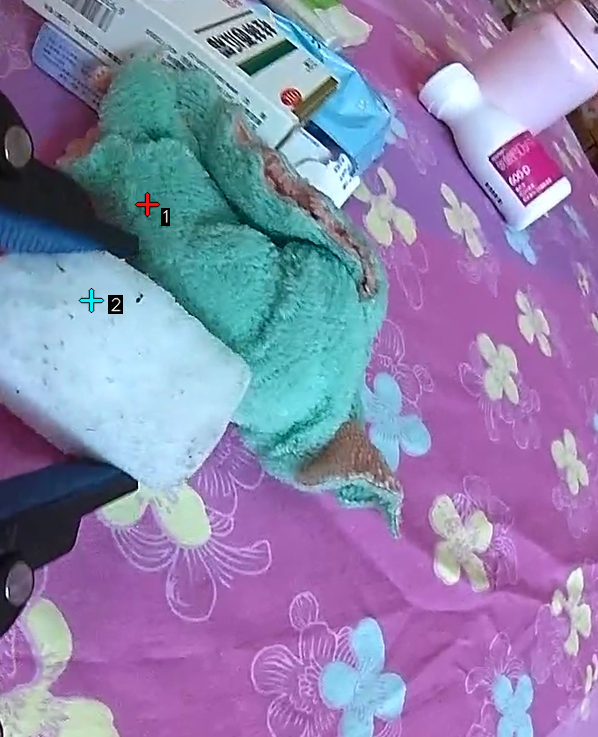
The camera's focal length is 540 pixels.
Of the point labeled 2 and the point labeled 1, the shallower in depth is the point labeled 2.
